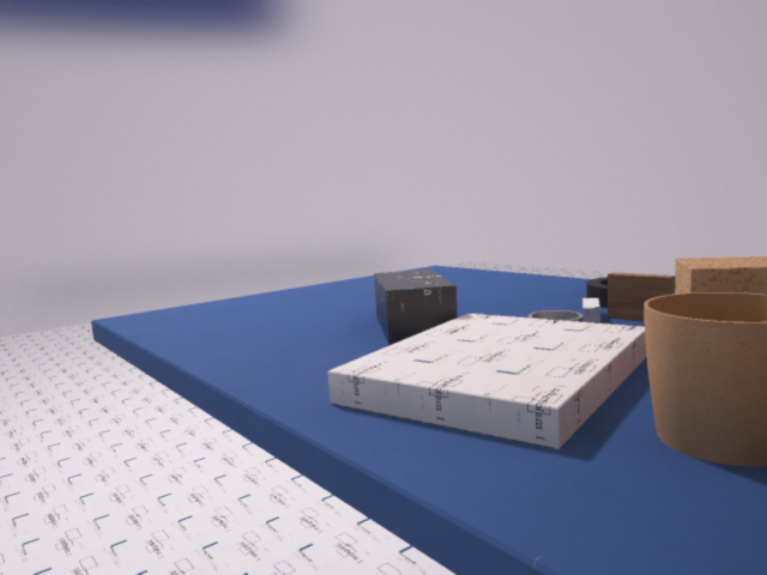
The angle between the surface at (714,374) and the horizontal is 85°.
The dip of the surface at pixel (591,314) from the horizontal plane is 89°.
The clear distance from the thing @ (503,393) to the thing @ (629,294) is 124 millimetres.
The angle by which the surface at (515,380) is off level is 0°.
